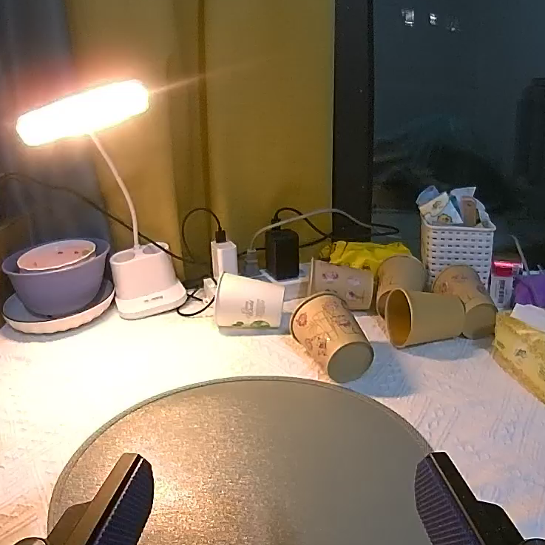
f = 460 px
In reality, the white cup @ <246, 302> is 8.2 cm wide.
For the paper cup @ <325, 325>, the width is 6.0 cm.
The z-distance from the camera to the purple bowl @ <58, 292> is 56.3 cm.
